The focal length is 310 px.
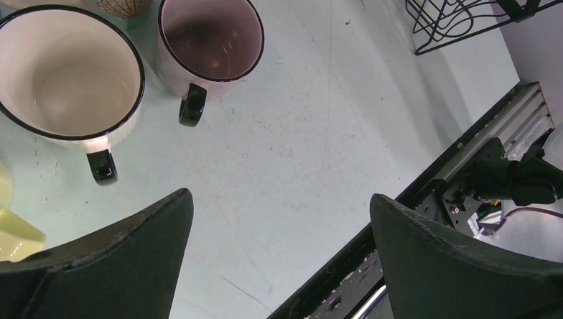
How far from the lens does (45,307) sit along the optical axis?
0.06 metres

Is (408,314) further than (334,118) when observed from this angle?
No

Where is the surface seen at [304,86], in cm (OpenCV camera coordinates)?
(2.9, -9.3, 39.4)

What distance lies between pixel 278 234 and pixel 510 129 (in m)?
0.52

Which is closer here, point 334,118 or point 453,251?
point 453,251

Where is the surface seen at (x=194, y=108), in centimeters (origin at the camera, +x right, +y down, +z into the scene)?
(-7.1, -4.1, 25.3)

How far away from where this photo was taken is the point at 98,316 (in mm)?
75

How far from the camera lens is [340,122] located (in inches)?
16.30

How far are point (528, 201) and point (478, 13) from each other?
1.207ft

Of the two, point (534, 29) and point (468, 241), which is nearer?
point (468, 241)

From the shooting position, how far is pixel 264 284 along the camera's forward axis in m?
0.35

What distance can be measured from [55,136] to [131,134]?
0.349 ft

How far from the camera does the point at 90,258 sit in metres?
0.07

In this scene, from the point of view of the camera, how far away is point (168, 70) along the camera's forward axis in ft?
0.87

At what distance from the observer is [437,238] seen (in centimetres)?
8.8

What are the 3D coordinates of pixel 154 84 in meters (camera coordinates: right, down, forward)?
(-0.129, -0.076, 0.314)

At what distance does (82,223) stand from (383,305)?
376 mm

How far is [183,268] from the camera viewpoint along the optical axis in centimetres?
31.1

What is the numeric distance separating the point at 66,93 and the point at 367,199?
1.192 ft

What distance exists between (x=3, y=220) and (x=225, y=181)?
18.3cm

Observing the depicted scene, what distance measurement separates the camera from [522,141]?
1.985ft

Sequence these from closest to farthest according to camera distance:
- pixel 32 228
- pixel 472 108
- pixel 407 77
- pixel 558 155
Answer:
pixel 32 228 → pixel 558 155 → pixel 407 77 → pixel 472 108

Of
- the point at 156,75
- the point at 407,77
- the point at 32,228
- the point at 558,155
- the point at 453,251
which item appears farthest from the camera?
the point at 407,77
